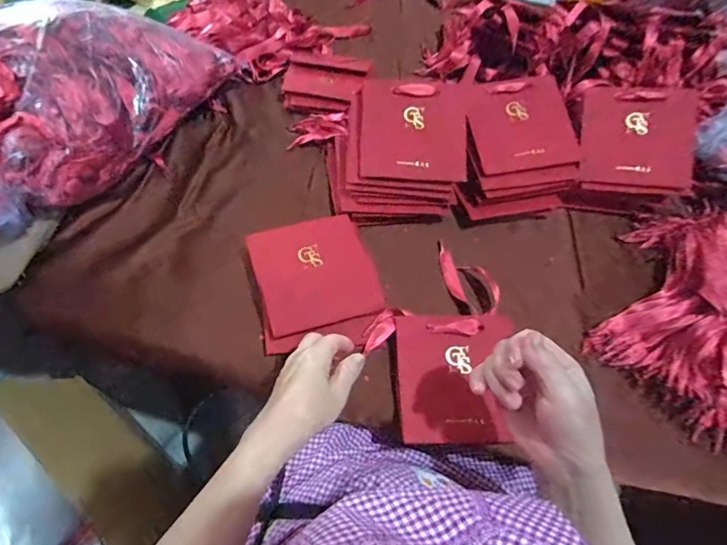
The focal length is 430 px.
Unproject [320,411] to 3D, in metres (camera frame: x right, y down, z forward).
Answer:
(-0.038, 0.120, 0.364)

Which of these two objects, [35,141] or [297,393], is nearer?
[297,393]

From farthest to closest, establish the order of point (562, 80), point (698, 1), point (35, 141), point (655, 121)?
point (698, 1) → point (562, 80) → point (655, 121) → point (35, 141)

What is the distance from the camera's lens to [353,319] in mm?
505

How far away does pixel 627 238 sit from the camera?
2.121ft

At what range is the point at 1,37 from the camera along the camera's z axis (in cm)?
47.3

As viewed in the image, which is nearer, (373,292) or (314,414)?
(314,414)

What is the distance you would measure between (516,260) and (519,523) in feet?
1.214

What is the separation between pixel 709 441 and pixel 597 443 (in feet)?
0.839

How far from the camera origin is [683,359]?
1.733ft

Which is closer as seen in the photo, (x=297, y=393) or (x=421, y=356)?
(x=297, y=393)

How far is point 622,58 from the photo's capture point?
2.531 ft

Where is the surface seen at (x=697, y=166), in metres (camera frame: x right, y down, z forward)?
(0.461, -0.148, 0.652)

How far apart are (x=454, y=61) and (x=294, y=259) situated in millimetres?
515

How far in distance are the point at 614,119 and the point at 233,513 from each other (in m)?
0.698

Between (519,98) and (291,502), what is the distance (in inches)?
22.94

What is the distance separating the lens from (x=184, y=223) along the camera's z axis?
0.557m

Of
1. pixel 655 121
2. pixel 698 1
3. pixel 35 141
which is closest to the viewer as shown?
pixel 35 141

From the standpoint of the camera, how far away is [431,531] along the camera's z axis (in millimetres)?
287

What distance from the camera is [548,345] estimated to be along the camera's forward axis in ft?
1.209

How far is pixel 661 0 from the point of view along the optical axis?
4.238 ft

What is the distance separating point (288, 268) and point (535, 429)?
0.308 meters

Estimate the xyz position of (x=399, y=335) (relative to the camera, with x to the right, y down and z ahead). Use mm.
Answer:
(39, 73, 501)
